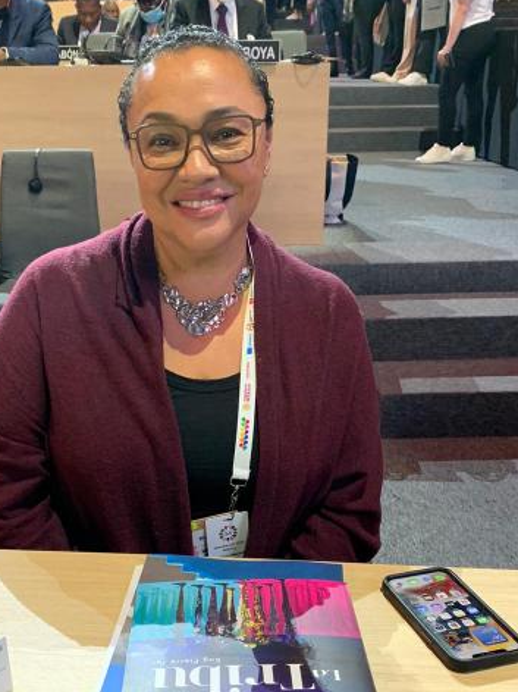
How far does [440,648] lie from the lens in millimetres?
952

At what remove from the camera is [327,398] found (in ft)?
4.32

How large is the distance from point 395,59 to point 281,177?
4859 millimetres

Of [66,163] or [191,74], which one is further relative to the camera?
[66,163]

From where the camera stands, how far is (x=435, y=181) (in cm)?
581

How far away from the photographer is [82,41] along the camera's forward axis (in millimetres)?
5864

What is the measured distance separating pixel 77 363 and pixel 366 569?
19.5 inches

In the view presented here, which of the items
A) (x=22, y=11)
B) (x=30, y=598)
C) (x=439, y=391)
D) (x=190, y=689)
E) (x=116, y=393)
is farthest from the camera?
(x=22, y=11)

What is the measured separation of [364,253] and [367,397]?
2813 millimetres

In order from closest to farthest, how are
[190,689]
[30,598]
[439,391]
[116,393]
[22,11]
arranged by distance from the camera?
[190,689]
[30,598]
[116,393]
[439,391]
[22,11]

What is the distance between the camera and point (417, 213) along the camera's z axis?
4917mm

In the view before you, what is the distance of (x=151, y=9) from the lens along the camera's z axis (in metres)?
5.20

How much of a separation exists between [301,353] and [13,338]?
16.4 inches

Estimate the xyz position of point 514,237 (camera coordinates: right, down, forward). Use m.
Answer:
(1.21, -0.51, 4.37)

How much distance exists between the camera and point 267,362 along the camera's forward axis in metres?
1.29

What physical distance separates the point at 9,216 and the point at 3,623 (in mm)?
2884

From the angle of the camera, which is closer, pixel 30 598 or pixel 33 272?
pixel 30 598

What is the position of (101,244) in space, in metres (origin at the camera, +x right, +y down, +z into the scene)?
(-0.24, -0.15, 1.36)

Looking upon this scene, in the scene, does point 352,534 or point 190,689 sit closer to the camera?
point 190,689

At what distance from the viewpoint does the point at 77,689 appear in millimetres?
869

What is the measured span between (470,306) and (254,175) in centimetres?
272

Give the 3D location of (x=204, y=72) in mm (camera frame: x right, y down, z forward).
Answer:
(-70, -345, 1169)

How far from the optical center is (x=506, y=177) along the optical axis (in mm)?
5960
